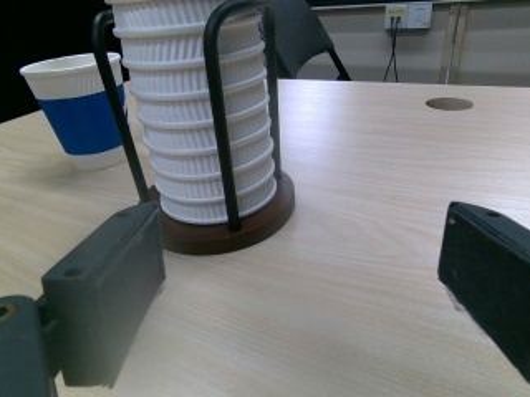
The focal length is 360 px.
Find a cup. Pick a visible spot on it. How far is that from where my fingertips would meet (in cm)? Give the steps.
Where the fingertips would meet: at (297, 218), depth ≈ 11.2 cm
Cup: at (63, 78), depth ≈ 28.0 cm
Ahead = object depth - fingertip depth = 28.0 - 11.2 = 16.8 cm
Right of the fingertips ≈ -17.0 cm
Down from the fingertips ≈ -10.0 cm
Total distance = √(ahead² + right² + down²) = √(16.8² + (-17.0)² + (-10.0)²) = 25.9 cm
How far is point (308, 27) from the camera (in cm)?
103.3
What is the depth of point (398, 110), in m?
0.399
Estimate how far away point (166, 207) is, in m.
0.226
